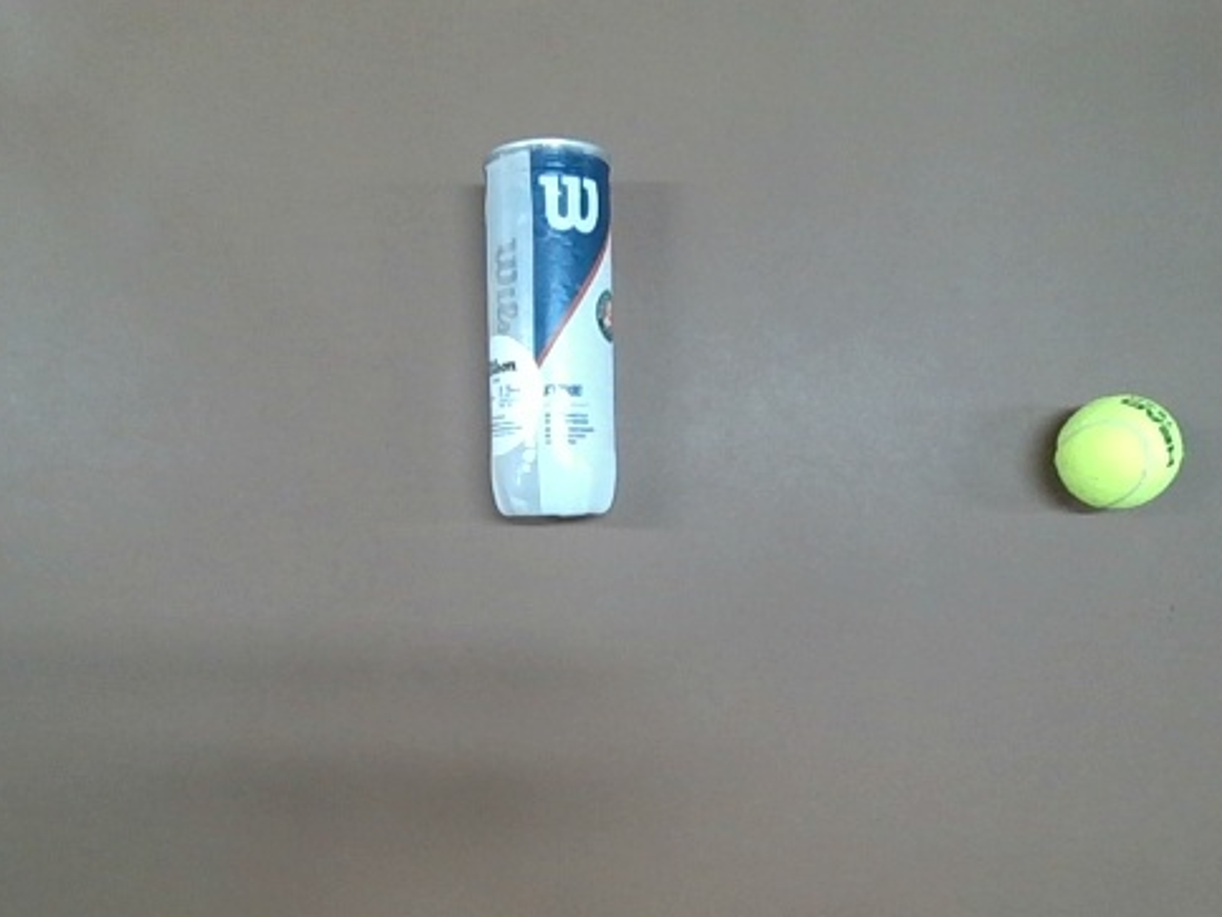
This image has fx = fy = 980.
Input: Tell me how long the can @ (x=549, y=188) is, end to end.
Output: About 206 millimetres
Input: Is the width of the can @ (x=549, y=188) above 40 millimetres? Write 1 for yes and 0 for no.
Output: 1
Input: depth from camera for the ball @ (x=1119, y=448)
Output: About 551 millimetres
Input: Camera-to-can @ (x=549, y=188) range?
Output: About 535 millimetres
